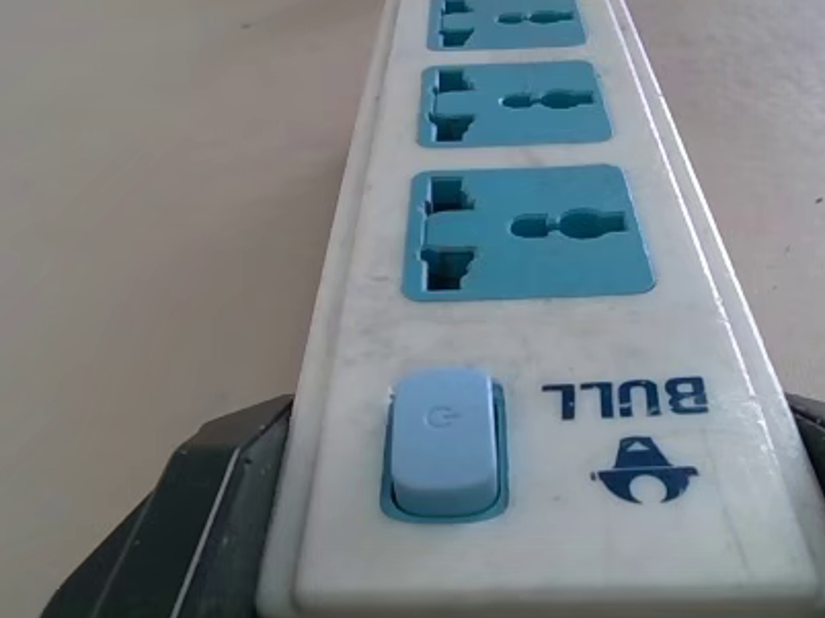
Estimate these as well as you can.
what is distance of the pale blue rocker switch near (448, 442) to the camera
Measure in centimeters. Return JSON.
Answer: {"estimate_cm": 8.3}
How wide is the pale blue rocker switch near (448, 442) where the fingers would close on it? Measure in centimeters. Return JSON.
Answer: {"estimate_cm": 1.2}
